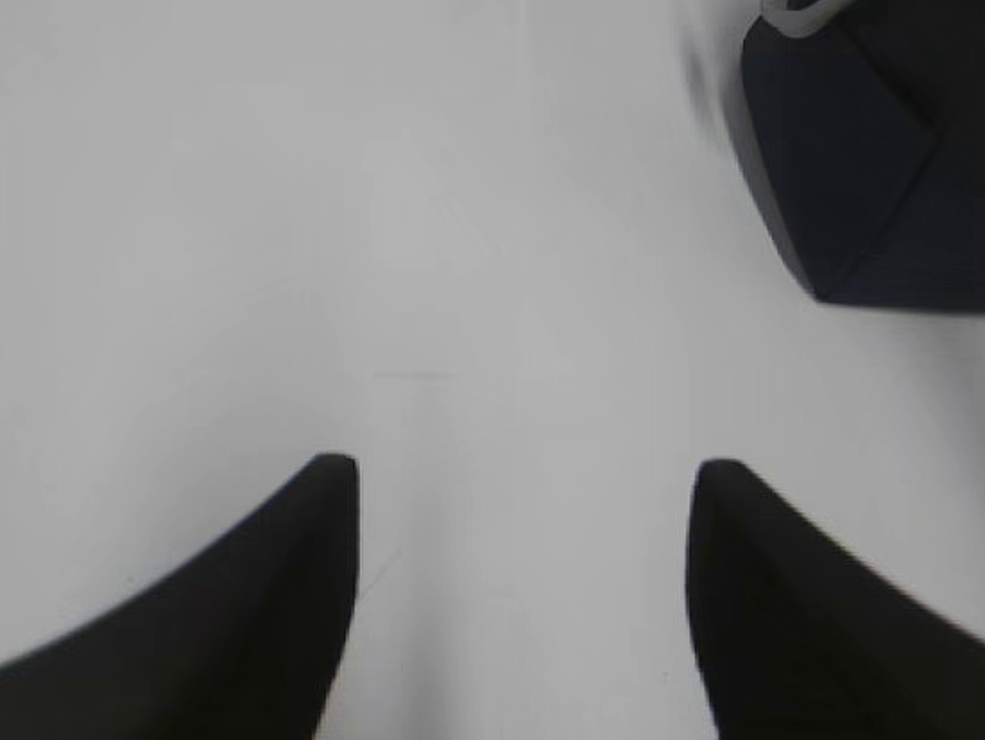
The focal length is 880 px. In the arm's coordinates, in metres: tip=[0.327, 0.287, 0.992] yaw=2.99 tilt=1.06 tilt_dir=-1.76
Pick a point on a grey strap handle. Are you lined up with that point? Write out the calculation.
Grey strap handle: pixel (792, 22)
Going straight down, the gripper lands: below the picture
Gap right in the picture ≈ 0.159 m
Gap up in the picture ≈ 0.383 m
Picture right, in the arm's axes = (cos(yaw), sin(yaw)) = (cos(2.99), sin(2.99)) = (-0.989, 0.151)
Picture up, in the arm's axes = (-sin(yaw), cos(yaw)) = (-0.151, -0.989)
Move = gap right × picture right + gap up × picture up = 0.159 × (-0.989, 0.151) + 0.383 × (-0.151, -0.989) = (-0.215, -0.355) m
Goal = tip + move = (0.327, 0.287) + (-0.215, -0.355) = (0.112, -0.068) m
Distance to move = √((-0.215)² + (-0.355)²) = 0.415 m
Lined up (within 0.02 m)? 0.415 ≥ 0.02, so no
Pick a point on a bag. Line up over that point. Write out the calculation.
Bag: pixel (916, 70)
Going straight down, the gripper lands: below the picture
Gap right in the picture ≈ 0.194 m
Gap up in the picture ≈ 0.303 m
Picture right, in the arm's axes = (cos(yaw), sin(yaw)) = (cos(2.99), sin(2.99)) = (-0.989, 0.151)
Picture up, in the arm's axes = (-sin(yaw), cos(yaw)) = (-0.151, -0.989)
Move = gap right × picture right + gap up × picture up = 0.194 × (-0.989, 0.151) + 0.303 × (-0.151, -0.989) = (-0.238, -0.270) m
Goal = tip + move = (0.327, 0.287) + (-0.238, -0.270) = (0.089, 0.017) m
Distance to move = √((-0.238)² + (-0.270)²) = 0.360 m
Lined up to begin with (within 0.02 m)? 0.360 ≥ 0.02, so no
